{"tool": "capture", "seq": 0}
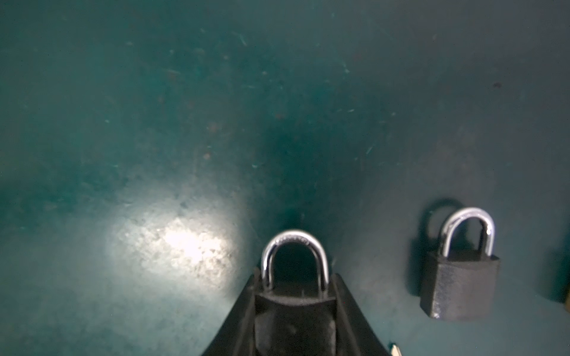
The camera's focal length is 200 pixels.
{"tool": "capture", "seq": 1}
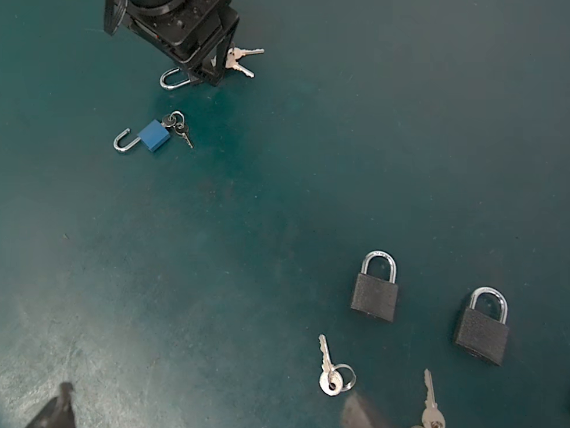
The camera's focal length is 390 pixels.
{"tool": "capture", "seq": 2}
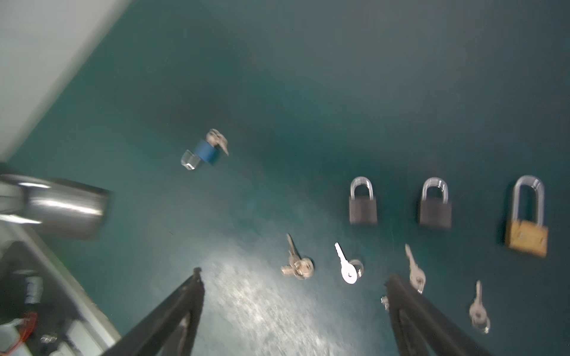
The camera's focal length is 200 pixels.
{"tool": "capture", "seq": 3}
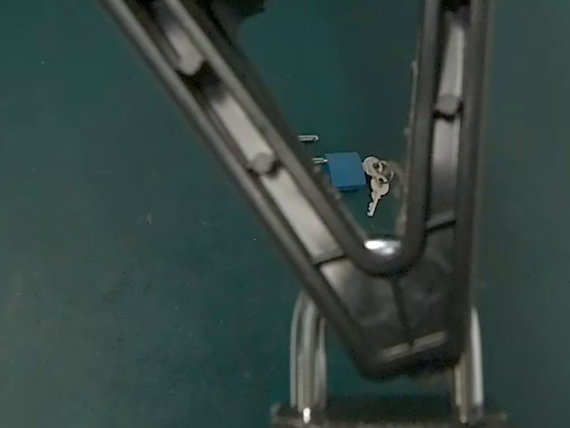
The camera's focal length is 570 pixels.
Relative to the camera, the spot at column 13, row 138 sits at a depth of 13.8 inches.
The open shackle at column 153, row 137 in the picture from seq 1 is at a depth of 14.4 inches.
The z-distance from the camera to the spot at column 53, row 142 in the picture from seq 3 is 14.0 inches.
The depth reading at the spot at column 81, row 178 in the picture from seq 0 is 3.3 inches.
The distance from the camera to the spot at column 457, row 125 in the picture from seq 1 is 15.9 inches.
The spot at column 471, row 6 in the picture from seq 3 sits 2.7 inches from the camera.
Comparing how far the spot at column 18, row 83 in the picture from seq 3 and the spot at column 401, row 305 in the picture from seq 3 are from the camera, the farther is the spot at column 18, row 83 in the picture from seq 3.
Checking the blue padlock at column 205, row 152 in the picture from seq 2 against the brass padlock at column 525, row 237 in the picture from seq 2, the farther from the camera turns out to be the blue padlock.
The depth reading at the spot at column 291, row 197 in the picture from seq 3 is 3.0 inches.
